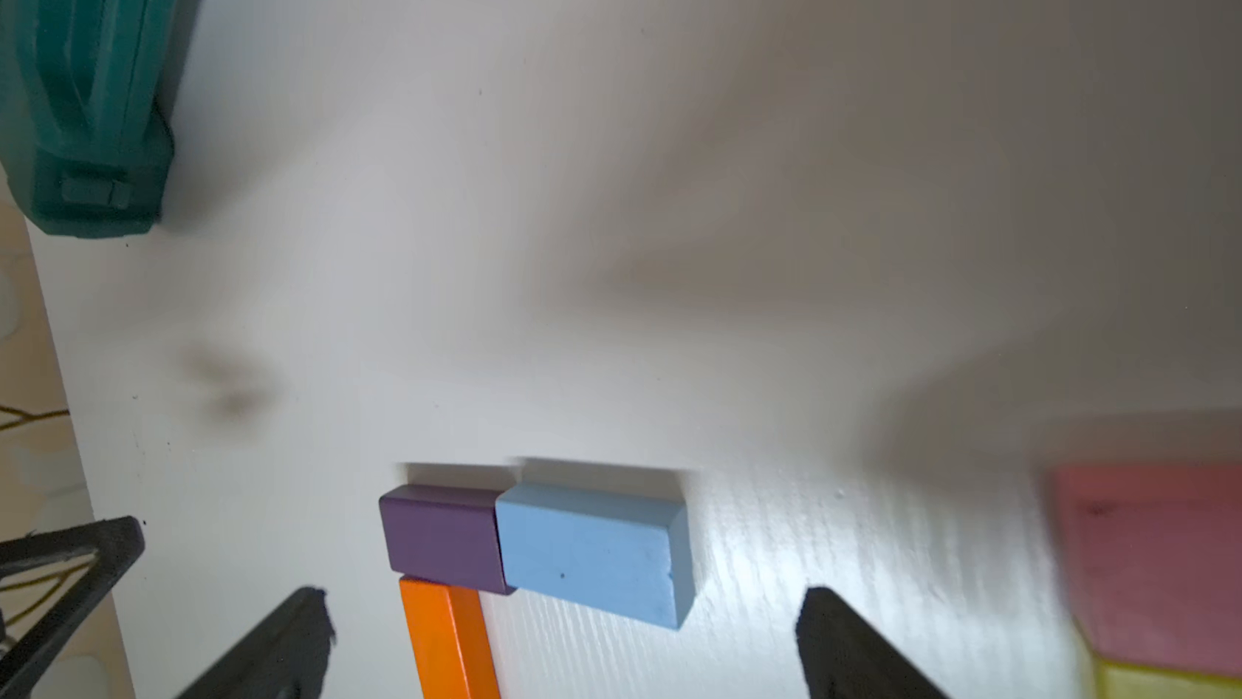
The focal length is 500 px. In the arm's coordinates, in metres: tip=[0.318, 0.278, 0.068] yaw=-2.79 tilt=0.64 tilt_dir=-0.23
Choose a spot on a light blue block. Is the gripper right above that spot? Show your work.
Light blue block: at (589, 557)
Where the gripper would land: (650, 523)
Offset right in the picture ≈ -0.018 m
Offset up in the picture ≈ -0.015 m
Picture right, in the arm's axes = (cos(yaw), sin(yaw)) = (cos(-2.79), sin(-2.79)) = (-0.939, -0.344)
Picture up, in the arm's axes = (-sin(yaw), cos(yaw)) = (0.344, -0.939)
Move = offset right × picture right + offset up × picture up = -0.018 × (-0.939, -0.344) + (-0.015) × (0.344, -0.939) = (0.012, 0.020) m
Goal = tip + move = (0.318, 0.278) + (0.012, 0.020) = (0.330, 0.298) m
Length of the move = √(0.012² + 0.020²) = 0.023 m
Lined up (within 0.02 m)? 0.023 ≥ 0.02, so no
